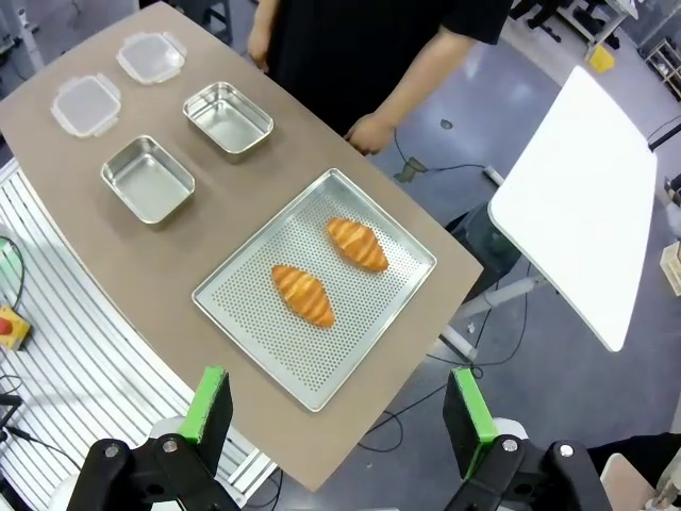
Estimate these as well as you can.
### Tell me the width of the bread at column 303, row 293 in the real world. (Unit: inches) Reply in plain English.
For the bread at column 303, row 293, the width is 2.7 inches.

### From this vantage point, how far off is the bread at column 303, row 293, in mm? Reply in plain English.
The range from the camera to the bread at column 303, row 293 is 672 millimetres.

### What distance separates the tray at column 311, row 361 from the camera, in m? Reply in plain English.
In this image, the depth of the tray at column 311, row 361 is roughly 0.680 metres.

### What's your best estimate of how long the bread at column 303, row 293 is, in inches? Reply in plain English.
Tip to tip, the bread at column 303, row 293 measures about 5.7 inches.

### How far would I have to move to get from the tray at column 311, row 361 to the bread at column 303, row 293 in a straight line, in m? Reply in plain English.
The distance from the tray at column 311, row 361 to the bread at column 303, row 293 is 0.126 metres.

